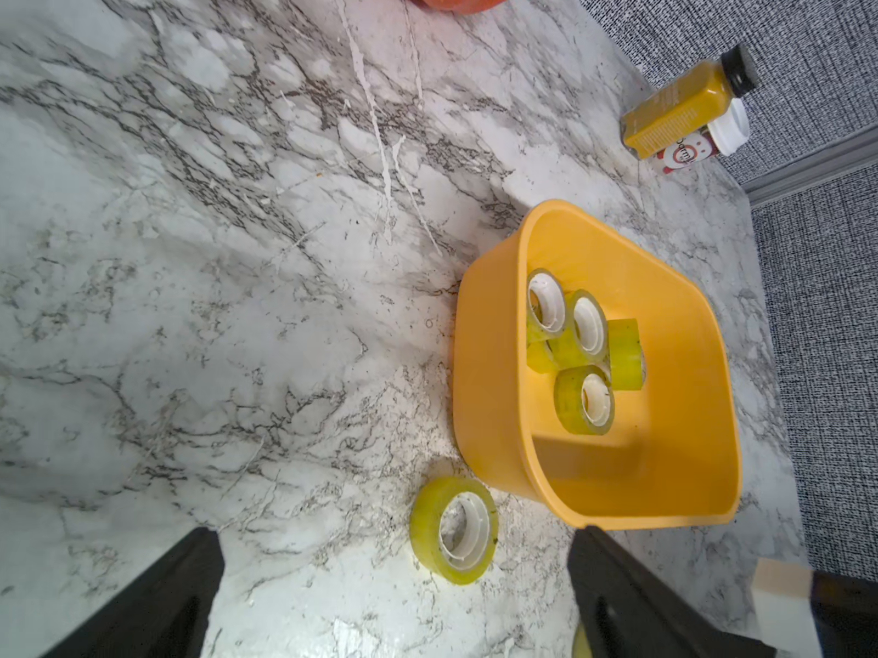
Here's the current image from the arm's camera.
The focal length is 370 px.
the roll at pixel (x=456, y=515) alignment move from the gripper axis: Right 3.8 cm, then down 8.8 cm
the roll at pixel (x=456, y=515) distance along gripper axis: 7.8 cm
